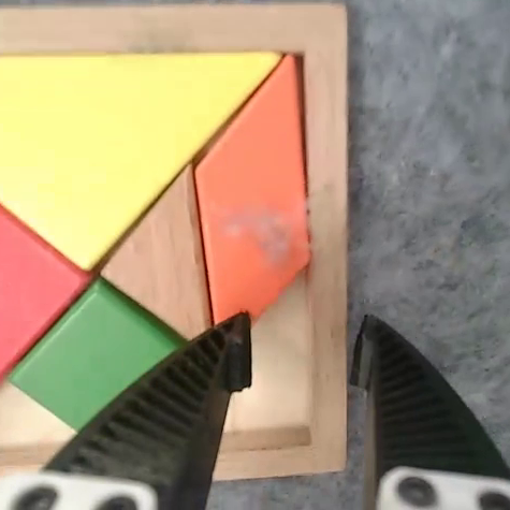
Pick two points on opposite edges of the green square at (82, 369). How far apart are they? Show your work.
True size ≈ 3.6 cm
Edge pixels: (47, 407), (142, 308)
Apparent size = √((142 − 47)² + (407 − 308)²) = 137 px
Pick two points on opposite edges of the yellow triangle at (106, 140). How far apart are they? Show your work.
True size ≈ 4.5 cm
Edge pixels: (106, 54), (108, 248)
Apparent size = √((108 − 106)² + (248 − 54)²) = 194 px
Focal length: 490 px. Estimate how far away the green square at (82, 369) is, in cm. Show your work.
Distance from the camera = focal length × true size ÷ apparent size = 490 × 3.6 ÷ 137 = 12.9 cm
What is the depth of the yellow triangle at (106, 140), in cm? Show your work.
Distance from the camera = focal length × true size ÷ apparent size = 490 × 4.5 ÷ 194 = 11.4 cm
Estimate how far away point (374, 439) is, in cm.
8.6
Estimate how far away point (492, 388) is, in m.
0.14
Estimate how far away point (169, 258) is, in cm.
12.4
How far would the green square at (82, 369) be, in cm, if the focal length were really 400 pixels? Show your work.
Distance from the camera = focal length × true size ÷ apparent size = 400 × 3.6 ÷ 137 = 10.5 cm
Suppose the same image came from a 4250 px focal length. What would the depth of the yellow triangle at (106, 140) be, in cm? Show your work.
Distance from the camera = focal length × true size ÷ apparent size = 4250 × 4.5 ÷ 194 = 98.6 cm
